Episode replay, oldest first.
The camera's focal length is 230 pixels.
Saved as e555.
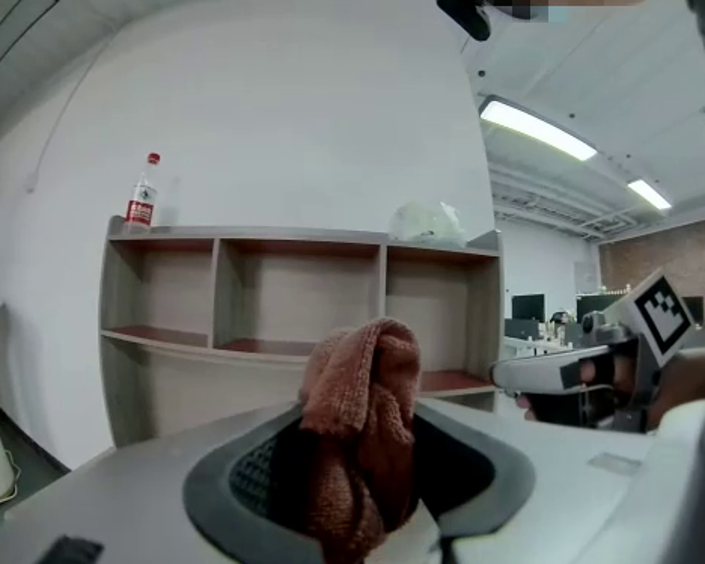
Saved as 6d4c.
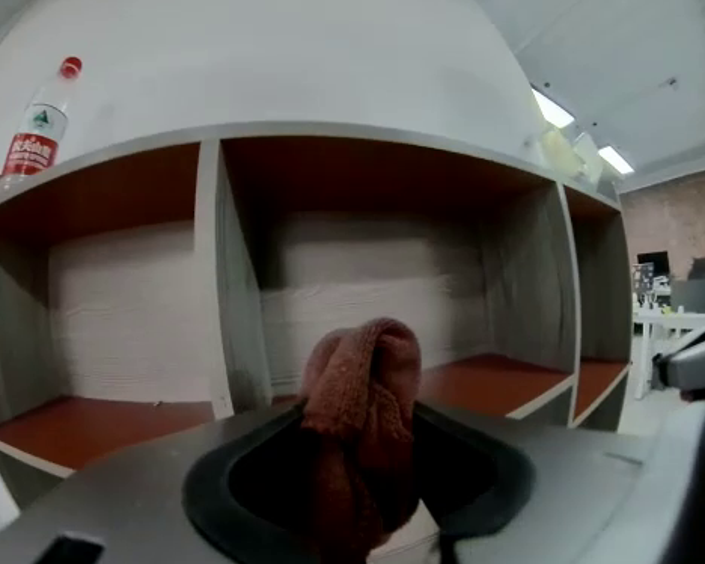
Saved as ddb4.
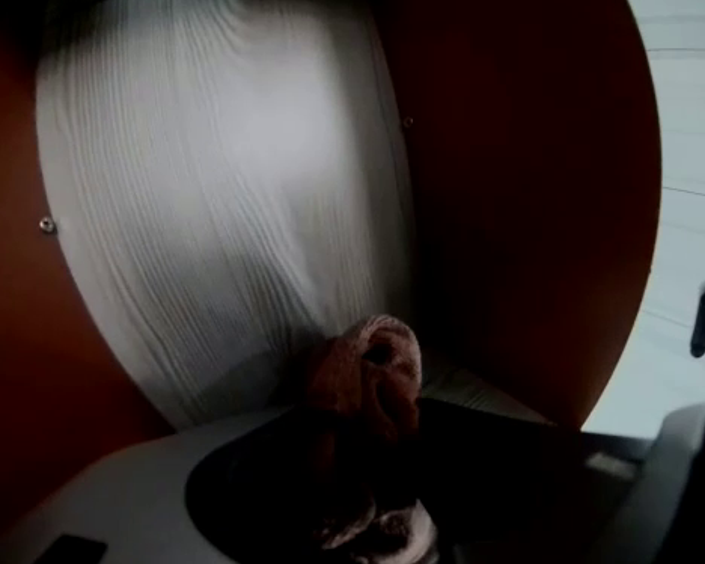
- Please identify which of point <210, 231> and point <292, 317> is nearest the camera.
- Point <210, 231>.
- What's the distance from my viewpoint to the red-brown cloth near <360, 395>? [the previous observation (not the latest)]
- 68 millimetres.
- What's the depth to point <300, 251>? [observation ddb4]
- 122 millimetres.
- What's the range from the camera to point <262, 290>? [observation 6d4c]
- 232 millimetres.
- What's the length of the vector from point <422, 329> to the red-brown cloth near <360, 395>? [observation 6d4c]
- 222 millimetres.
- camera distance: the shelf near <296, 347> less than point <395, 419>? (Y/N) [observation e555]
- N.
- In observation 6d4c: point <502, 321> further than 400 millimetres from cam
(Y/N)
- N.
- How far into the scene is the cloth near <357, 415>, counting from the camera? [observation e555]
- 80 millimetres.
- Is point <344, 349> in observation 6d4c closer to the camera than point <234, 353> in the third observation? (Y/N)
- Y.
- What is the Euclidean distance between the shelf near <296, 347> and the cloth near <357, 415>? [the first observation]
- 396 millimetres.
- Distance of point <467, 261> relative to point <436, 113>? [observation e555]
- 479 millimetres.
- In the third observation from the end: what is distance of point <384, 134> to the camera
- 561 millimetres.
